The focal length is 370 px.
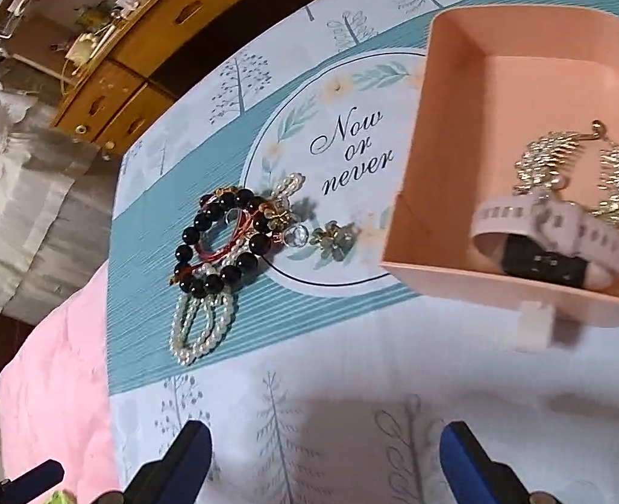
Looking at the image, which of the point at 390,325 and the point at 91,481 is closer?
the point at 390,325

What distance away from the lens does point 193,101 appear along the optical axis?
424 millimetres

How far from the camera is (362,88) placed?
0.864 ft

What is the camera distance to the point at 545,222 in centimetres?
11.1

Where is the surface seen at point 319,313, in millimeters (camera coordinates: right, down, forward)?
(6, 37, 219)

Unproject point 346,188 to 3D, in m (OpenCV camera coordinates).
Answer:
(0.024, -0.042, 0.239)

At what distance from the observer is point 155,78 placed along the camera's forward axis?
955 millimetres

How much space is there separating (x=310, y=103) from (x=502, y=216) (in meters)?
0.211

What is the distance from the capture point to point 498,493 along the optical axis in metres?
0.065

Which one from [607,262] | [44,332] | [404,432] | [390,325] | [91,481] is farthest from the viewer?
[44,332]

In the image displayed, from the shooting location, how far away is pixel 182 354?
272 mm

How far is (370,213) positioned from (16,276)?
1.937 metres

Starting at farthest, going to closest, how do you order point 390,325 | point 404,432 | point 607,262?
point 390,325 → point 404,432 → point 607,262

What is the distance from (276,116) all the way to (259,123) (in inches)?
0.76

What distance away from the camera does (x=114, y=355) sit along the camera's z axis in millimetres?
352

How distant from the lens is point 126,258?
1.285 feet

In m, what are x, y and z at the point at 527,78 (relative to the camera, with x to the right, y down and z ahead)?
(0.133, -0.118, 0.188)

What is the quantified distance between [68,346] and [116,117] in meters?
0.714

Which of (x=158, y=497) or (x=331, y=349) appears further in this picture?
(x=331, y=349)

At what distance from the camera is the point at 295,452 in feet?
0.644

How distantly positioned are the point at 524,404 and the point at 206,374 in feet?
0.709

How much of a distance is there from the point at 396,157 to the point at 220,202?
13.4 cm
